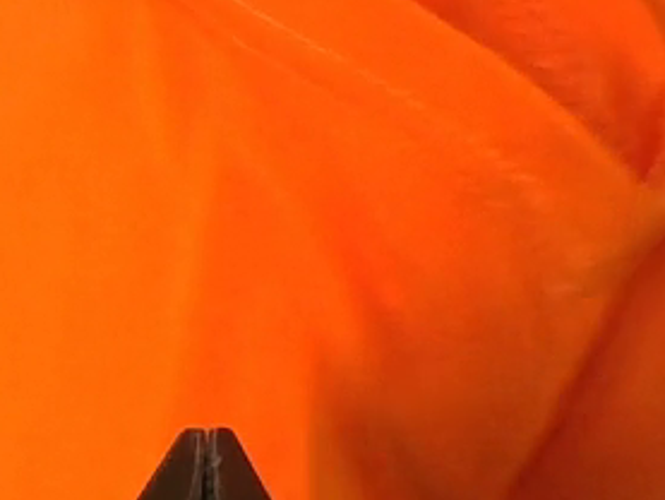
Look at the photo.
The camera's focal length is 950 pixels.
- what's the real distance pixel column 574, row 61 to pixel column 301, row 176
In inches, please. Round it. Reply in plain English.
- The actual distance between pixel column 574, row 61 and pixel column 301, row 176 is close to 2in.
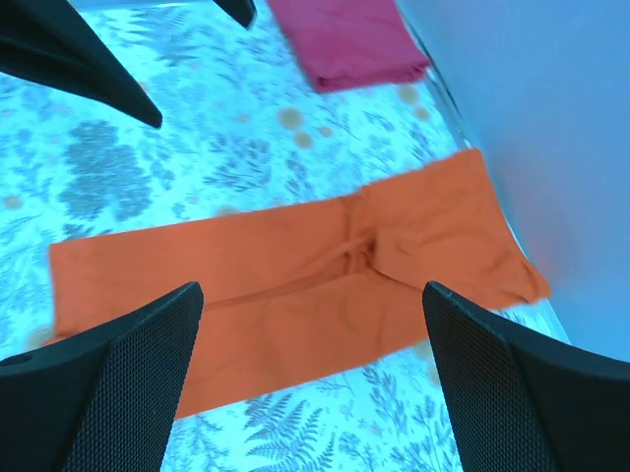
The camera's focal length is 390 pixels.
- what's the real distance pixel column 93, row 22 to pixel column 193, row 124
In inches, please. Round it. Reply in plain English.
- The actual distance between pixel column 93, row 22 and pixel column 193, row 124 is close to 9in.
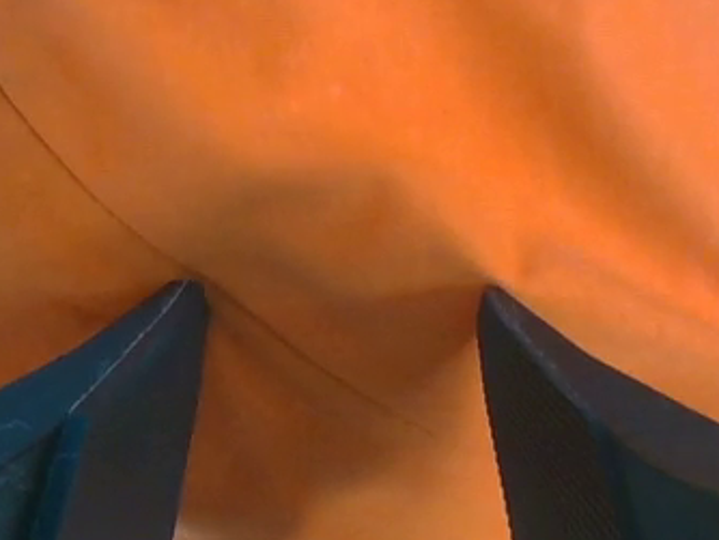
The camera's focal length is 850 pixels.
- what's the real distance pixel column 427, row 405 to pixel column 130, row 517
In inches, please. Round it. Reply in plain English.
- The actual distance between pixel column 427, row 405 and pixel column 130, row 517 is close to 3in.
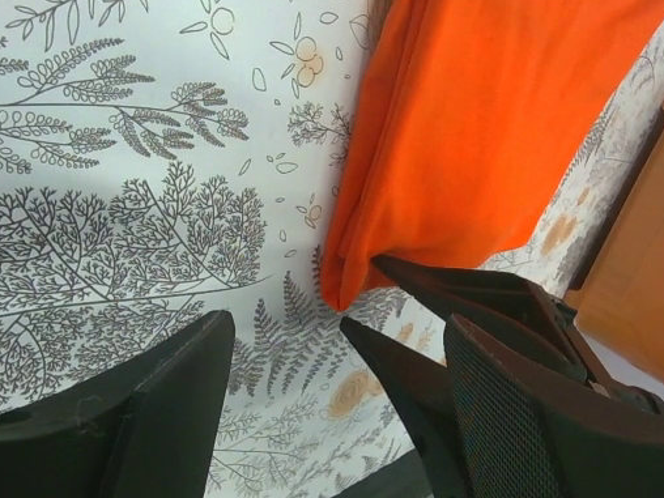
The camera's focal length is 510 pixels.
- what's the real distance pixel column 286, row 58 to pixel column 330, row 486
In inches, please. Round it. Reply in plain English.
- The actual distance between pixel column 286, row 58 and pixel column 330, row 486 is close to 13in.
